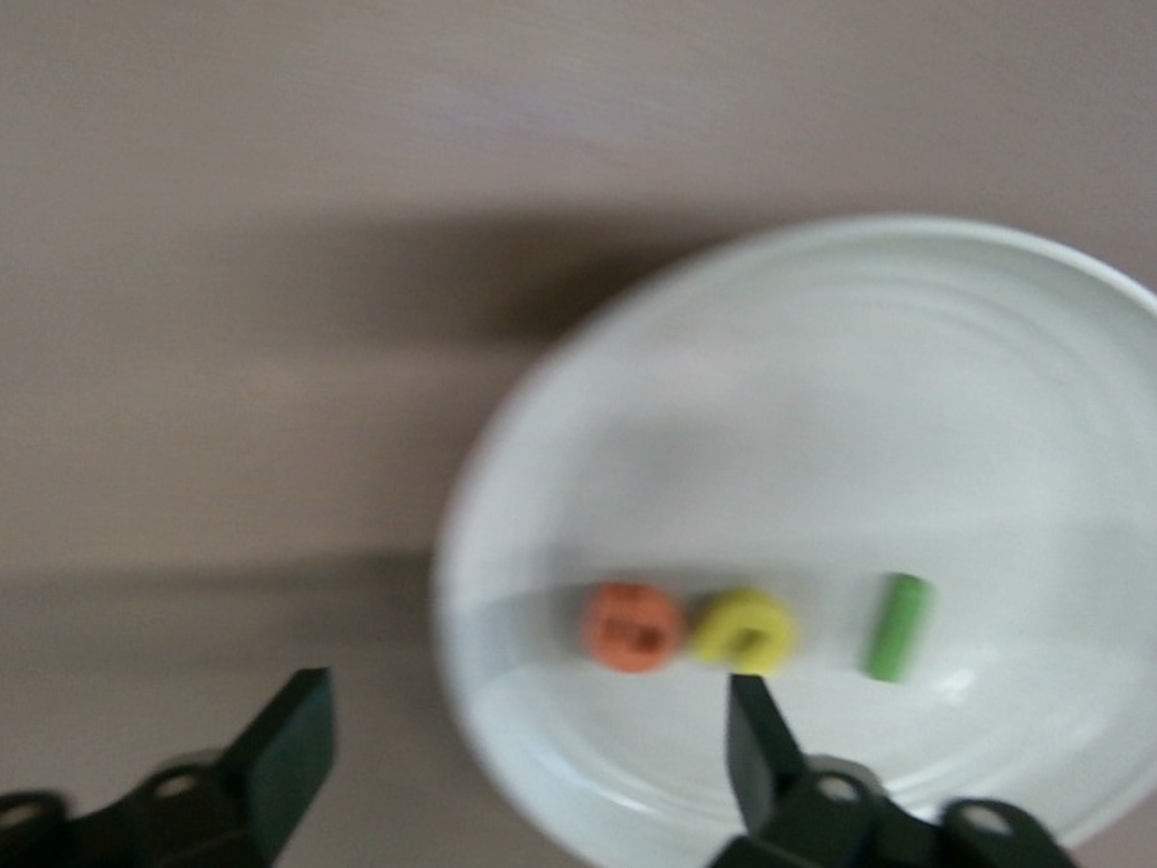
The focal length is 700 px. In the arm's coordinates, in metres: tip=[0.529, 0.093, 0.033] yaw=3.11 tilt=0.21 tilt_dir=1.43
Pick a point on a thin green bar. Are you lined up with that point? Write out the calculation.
Thin green bar: at (906, 606)
Going straight down, the gripper lands at: (545, 620)
Offset right in the image ≈ 0.098 m
Offset up in the image ≈ 0.004 m
Image right, in the arm's axes = (cos(yaw), sin(yaw)) = (cos(3.11), sin(3.11)) = (-1.000, 0.032)
Image up, in the arm's axes = (-sin(yaw), cos(yaw)) = (-0.032, -1.000)
Move = offset right × image right + offset up × image up = 0.098 × (-1.000, 0.032) + 0.004 × (-0.032, -1.000) = (-0.098, -0.001) m
Target = tip + move = (0.529, 0.093) + (-0.098, -0.001) = (0.431, 0.092) m
Distance to move = √((-0.098)² + (-0.001)²) = 0.098 m
Lined up (within 0.02 m)? 0.098 ≥ 0.02, so no
